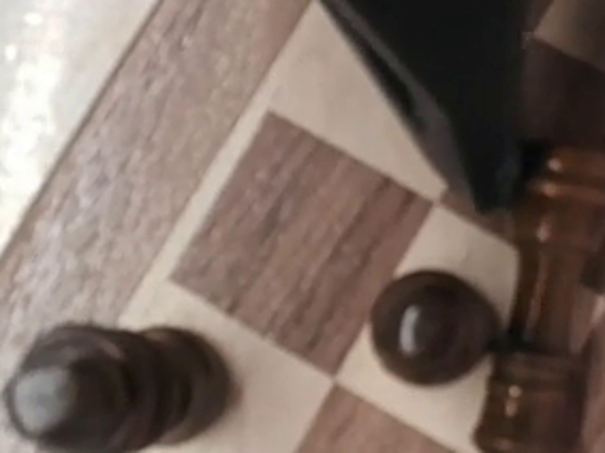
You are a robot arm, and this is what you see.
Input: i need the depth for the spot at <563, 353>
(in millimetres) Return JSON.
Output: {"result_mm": 151}
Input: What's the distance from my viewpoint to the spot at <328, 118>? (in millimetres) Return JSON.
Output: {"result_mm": 167}
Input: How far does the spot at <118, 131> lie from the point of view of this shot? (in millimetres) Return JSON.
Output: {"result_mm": 171}
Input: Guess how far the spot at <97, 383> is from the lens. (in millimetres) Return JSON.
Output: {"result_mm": 114}
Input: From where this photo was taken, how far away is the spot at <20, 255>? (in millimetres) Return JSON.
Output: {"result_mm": 170}
